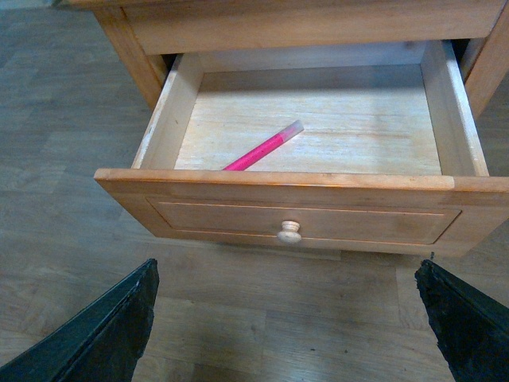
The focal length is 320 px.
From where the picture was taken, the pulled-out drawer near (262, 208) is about 302 millimetres away.
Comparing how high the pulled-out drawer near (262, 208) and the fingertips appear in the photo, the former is higher.
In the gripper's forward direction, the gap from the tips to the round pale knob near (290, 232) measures 172 millimetres.
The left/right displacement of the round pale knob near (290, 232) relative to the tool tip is 26 millimetres to the right.
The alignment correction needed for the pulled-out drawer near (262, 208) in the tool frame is 1 millimetre to the left and 93 millimetres down.
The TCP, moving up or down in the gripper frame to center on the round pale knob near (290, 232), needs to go 116 millimetres down.
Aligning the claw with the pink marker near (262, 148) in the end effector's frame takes 1 millimetre to the right and 81 millimetres down.
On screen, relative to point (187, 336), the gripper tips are higher.
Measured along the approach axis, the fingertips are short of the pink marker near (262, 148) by 302 millimetres.
